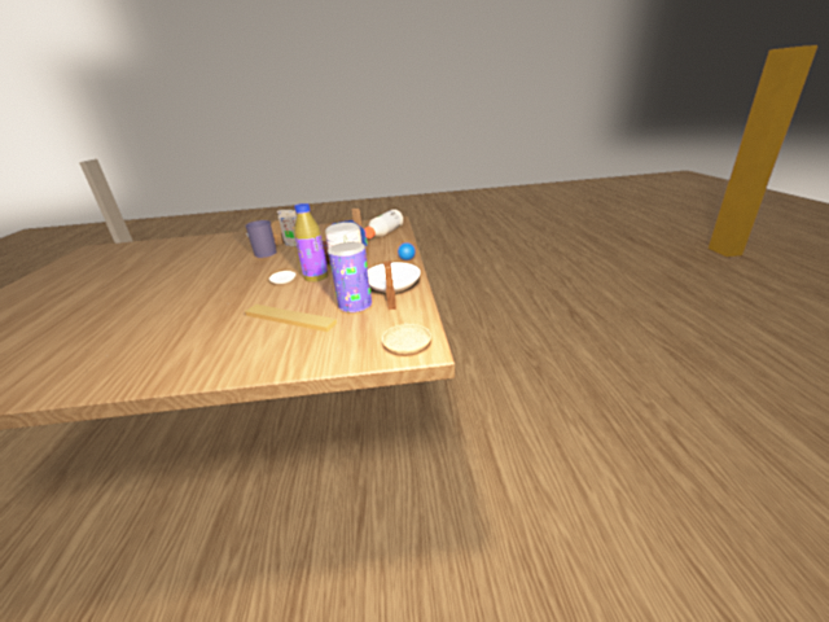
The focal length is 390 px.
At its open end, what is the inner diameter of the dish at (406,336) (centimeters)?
About 7.6 centimetres
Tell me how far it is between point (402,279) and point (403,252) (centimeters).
About 11.2 centimetres
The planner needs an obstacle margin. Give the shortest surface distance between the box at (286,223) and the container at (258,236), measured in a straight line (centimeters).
About 3.7 centimetres
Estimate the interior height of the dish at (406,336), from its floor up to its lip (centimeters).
About 1.1 centimetres
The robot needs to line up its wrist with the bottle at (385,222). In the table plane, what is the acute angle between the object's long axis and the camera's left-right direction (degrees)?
About 61 deg
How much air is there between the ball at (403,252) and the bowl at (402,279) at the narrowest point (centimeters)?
About 7.8 centimetres
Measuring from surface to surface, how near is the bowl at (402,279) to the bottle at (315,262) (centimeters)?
About 11.5 centimetres
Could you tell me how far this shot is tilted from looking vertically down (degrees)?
About 61 deg
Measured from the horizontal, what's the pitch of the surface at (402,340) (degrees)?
About 0 deg
